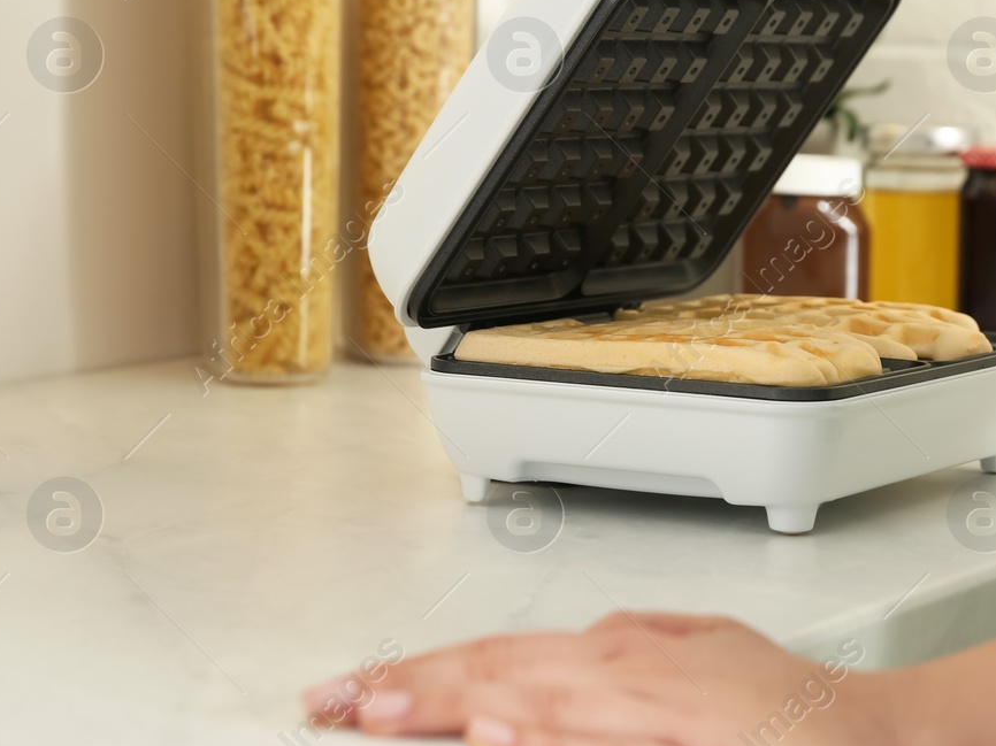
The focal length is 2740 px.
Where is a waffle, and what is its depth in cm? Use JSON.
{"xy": [736, 338], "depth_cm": 109.9}
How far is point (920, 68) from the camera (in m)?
1.80
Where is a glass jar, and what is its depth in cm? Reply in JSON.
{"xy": [263, 59], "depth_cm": 140.9}
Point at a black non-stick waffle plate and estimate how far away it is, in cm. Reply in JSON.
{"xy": [767, 393], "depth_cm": 105.3}
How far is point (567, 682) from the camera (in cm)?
86.2
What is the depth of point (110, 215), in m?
1.43
